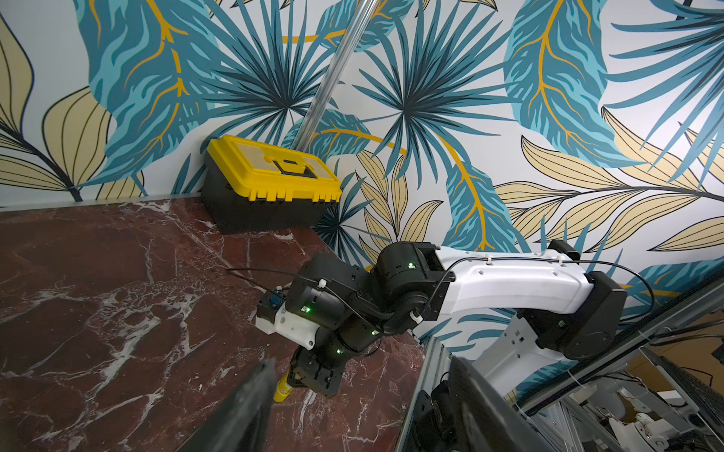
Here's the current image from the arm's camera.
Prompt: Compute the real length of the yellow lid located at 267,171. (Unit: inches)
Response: 14.0 in.

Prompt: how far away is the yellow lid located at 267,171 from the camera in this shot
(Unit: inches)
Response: 23.4 in.

